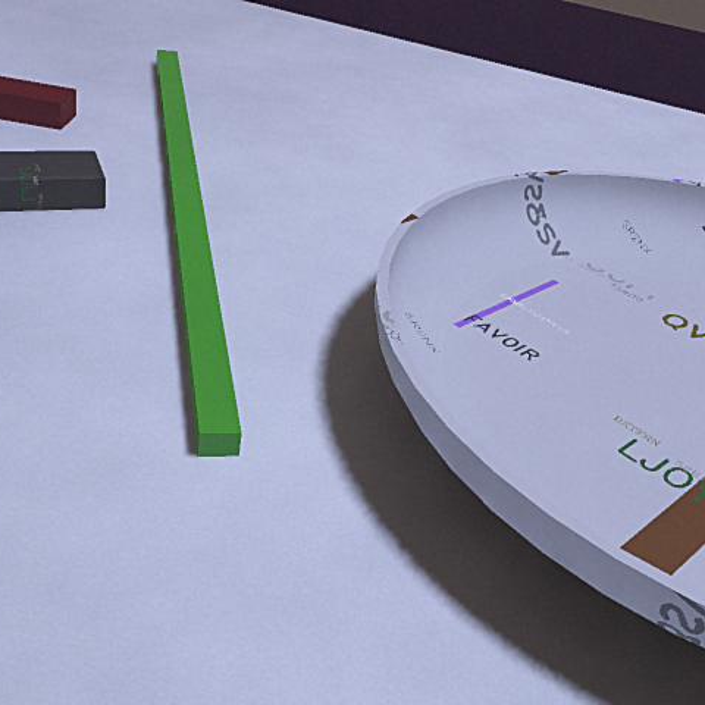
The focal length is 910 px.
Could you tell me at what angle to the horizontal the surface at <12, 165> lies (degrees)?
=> 0
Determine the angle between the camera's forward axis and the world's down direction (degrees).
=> 57
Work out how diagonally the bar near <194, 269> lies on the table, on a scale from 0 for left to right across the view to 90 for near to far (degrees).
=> 78
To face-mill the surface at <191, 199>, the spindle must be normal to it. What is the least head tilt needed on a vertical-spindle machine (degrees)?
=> 0
